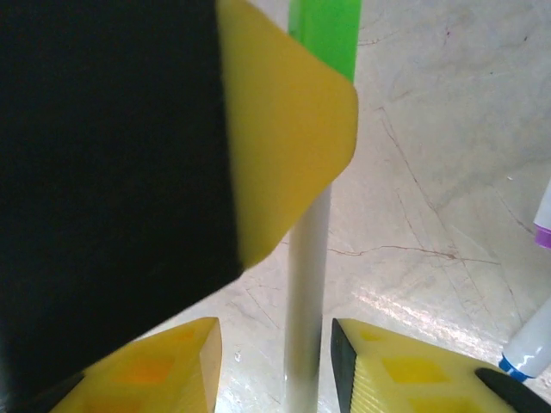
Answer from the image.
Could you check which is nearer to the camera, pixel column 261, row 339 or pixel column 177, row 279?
Pixel column 177, row 279
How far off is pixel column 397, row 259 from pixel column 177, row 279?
10.5 centimetres
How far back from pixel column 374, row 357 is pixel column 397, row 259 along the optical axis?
6.1 centimetres
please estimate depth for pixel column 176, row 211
4.0 centimetres
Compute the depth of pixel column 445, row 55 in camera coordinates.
10.6 centimetres
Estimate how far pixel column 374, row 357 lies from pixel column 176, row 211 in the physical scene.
5.1 centimetres
